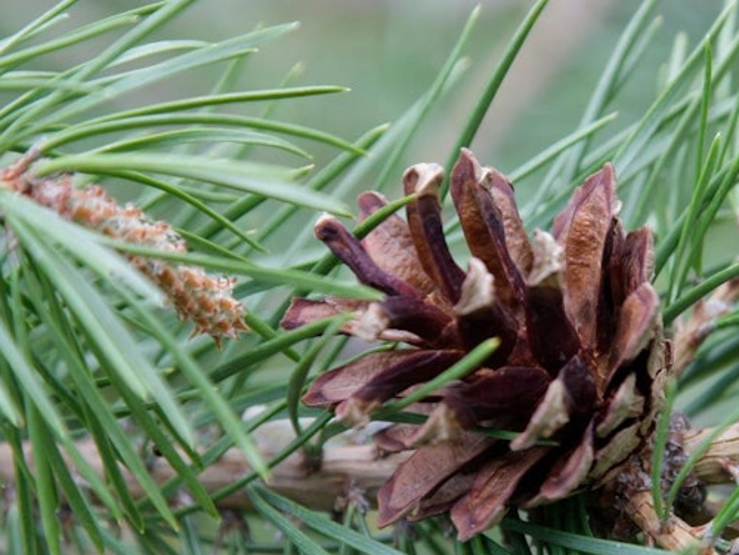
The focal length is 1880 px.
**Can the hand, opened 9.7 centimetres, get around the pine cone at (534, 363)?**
Yes.

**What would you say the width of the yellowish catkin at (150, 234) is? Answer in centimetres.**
0.6 centimetres.

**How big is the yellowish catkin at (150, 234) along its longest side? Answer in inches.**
1.2 inches.

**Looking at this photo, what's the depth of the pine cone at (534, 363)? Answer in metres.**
0.229 metres.

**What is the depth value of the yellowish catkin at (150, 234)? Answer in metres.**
0.215 metres.

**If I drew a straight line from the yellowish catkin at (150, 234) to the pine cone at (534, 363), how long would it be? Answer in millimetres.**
48 millimetres.

